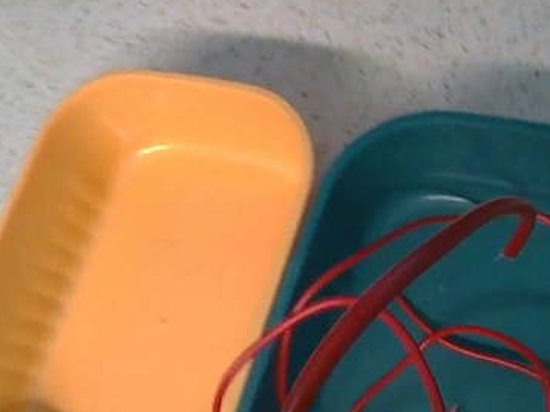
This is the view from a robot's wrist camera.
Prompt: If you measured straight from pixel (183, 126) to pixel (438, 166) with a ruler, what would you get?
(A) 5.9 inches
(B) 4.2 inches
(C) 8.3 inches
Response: A

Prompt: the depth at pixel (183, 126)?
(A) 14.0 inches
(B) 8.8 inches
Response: A

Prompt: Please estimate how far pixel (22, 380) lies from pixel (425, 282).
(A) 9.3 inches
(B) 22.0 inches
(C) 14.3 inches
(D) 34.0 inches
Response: A

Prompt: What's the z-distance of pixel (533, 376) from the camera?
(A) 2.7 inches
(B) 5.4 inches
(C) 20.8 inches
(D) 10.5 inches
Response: D

